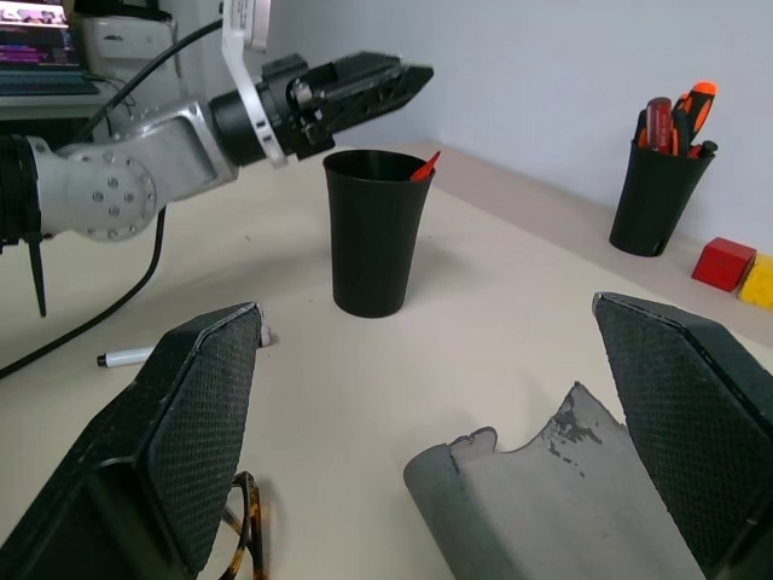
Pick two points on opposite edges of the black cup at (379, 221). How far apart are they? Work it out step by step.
Physical size ~ 13.0 cm
Opposite edges: (379, 151), (379, 317)
Size in pixels = 317 - 151 = 166 px
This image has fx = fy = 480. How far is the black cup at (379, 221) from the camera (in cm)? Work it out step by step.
Depth = focal length * physical size / size in pixels = 480 * 13.0 / 166 = 37.6 cm
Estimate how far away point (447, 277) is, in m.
0.444
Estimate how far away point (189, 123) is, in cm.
29.1
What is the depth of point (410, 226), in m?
0.345
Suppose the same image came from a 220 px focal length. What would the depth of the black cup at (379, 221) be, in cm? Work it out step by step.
Depth = focal length * physical size / size in pixels = 220 * 13.0 / 166 = 17.2 cm
